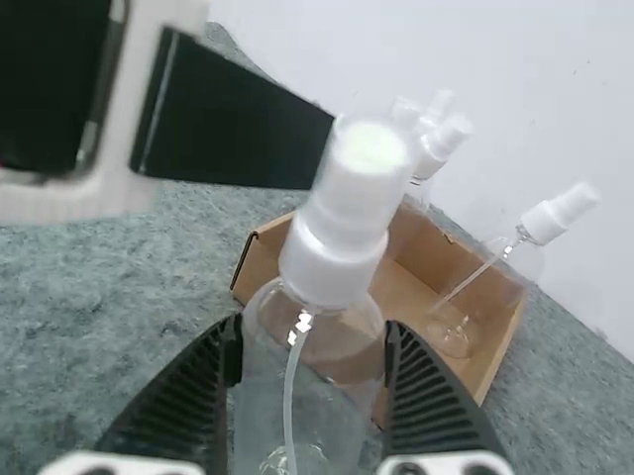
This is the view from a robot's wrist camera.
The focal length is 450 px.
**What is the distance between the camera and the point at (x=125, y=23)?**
about 65 millimetres

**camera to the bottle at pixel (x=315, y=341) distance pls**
about 115 millimetres

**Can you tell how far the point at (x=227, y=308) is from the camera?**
about 279 millimetres

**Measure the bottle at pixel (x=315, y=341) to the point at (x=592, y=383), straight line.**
about 346 millimetres

